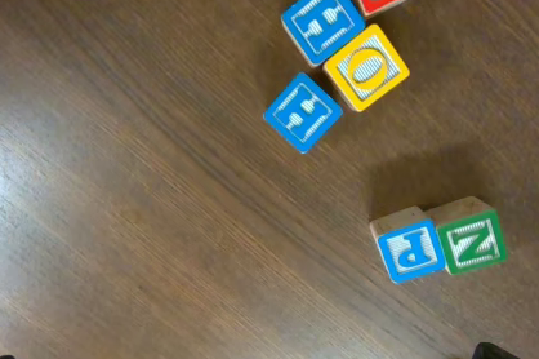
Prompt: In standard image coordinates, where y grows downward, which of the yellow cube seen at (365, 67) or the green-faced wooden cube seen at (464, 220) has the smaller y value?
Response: The yellow cube.

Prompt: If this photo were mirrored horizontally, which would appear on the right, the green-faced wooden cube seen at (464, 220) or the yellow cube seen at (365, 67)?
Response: The yellow cube.

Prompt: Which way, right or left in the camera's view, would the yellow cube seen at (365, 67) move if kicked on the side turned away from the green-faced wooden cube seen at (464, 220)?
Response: Right.

